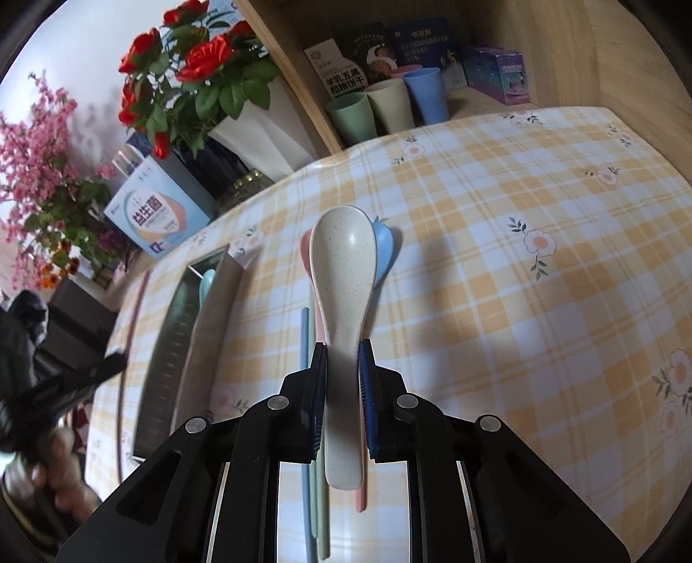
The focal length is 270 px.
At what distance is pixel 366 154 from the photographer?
1.172 feet

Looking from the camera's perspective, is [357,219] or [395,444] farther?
[357,219]

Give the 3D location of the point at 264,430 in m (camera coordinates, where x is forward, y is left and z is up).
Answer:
(0.065, 0.022, -0.040)

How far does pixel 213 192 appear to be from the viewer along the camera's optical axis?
61.9 cm

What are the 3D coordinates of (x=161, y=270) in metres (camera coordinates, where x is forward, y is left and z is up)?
(0.511, 0.410, 0.040)

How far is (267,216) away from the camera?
1.284ft

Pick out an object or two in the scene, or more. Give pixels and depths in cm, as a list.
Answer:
- cream spoon (344, 277): 14.0 cm

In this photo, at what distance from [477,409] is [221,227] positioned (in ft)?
1.598

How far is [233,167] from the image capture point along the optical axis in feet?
2.077

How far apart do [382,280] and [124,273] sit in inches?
43.47

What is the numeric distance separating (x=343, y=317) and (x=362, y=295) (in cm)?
1.5

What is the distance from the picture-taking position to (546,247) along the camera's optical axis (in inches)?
6.73

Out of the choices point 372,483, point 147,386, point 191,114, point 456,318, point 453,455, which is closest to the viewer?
point 453,455

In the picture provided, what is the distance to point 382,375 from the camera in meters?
0.094

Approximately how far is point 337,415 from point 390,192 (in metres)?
0.260

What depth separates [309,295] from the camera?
258 millimetres

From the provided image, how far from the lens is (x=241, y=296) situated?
0.306 meters

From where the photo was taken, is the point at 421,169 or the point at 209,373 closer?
the point at 209,373
